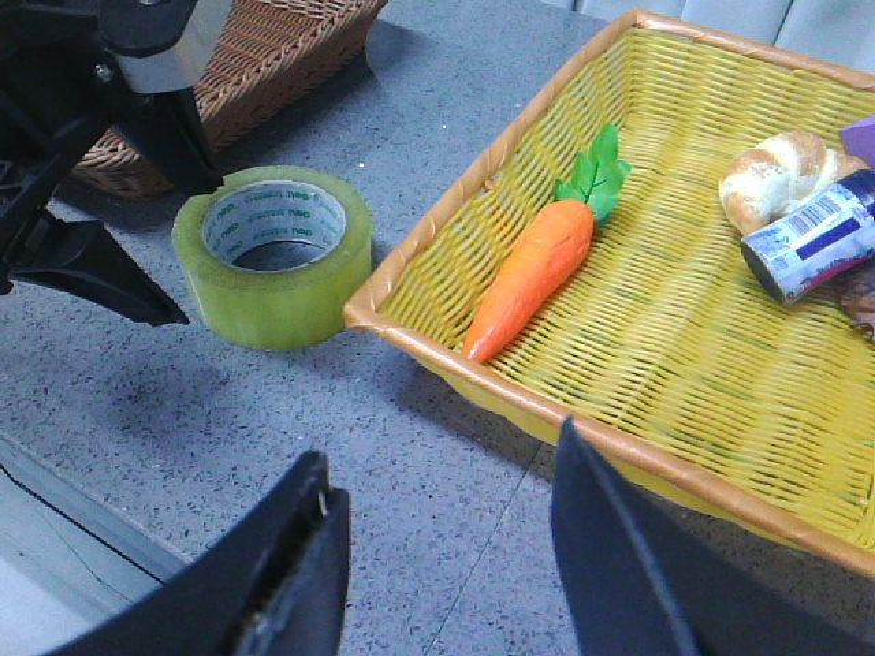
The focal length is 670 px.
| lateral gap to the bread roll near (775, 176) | 21.2 cm right. |
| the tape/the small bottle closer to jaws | The tape. |
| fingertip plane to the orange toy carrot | 28.0 cm. |
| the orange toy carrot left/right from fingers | 6.3 cm right. |
